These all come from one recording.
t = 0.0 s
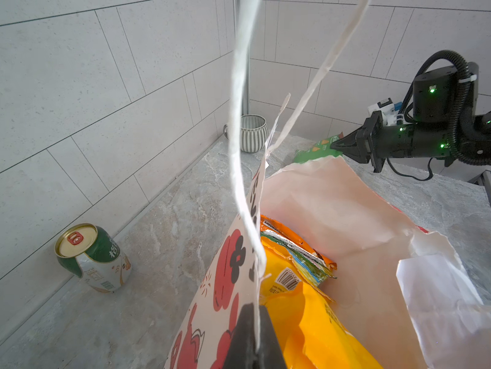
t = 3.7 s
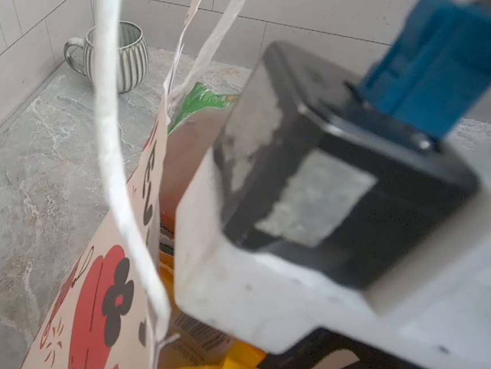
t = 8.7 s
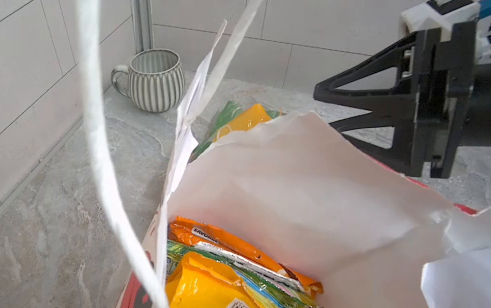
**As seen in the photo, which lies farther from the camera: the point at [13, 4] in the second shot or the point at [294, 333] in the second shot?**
the point at [13, 4] in the second shot

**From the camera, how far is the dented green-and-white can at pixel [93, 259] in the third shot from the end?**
The depth is 29.7 cm.

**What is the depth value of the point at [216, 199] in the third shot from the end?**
Somewhere near 50.1 cm.

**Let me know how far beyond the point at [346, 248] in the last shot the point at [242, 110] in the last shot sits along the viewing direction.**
I'd say 35.5 cm.

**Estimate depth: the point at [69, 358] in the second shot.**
Depth: 14.9 cm.

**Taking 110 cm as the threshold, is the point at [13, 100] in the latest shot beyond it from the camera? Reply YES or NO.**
NO

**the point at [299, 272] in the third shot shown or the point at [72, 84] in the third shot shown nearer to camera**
Going with the point at [299, 272] in the third shot shown.

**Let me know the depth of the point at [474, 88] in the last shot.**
Its depth is about 28.2 cm.

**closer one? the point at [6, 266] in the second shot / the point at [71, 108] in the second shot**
Closer: the point at [6, 266] in the second shot

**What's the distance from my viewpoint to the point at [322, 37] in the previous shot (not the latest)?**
About 71.3 cm from the camera.

